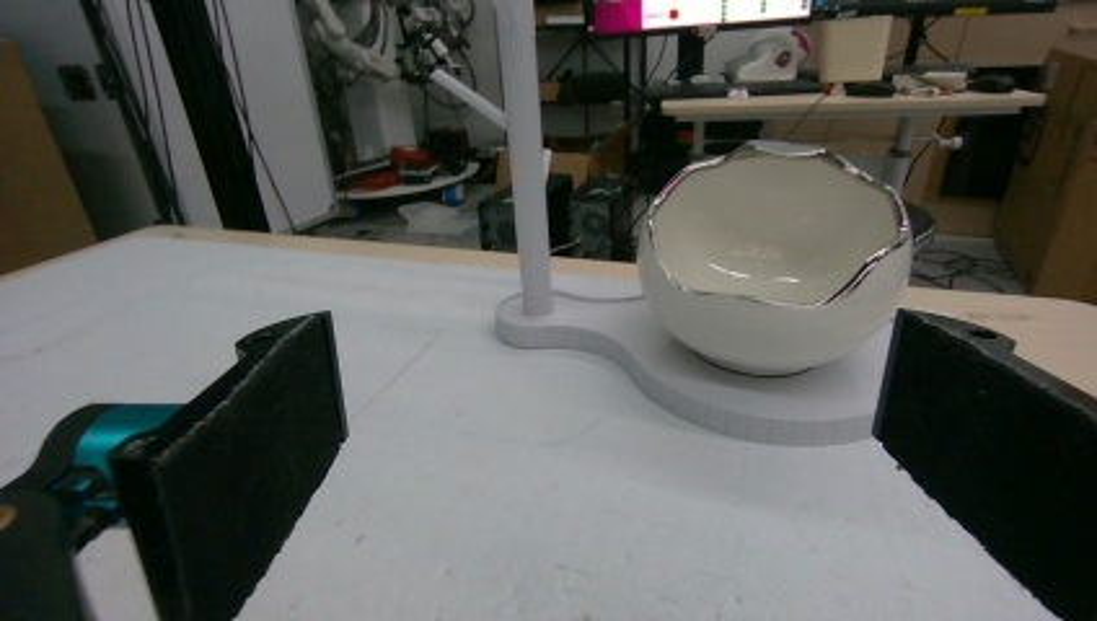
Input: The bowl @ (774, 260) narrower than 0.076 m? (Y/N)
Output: N.
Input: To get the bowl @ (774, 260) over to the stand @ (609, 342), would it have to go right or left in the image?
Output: Left.
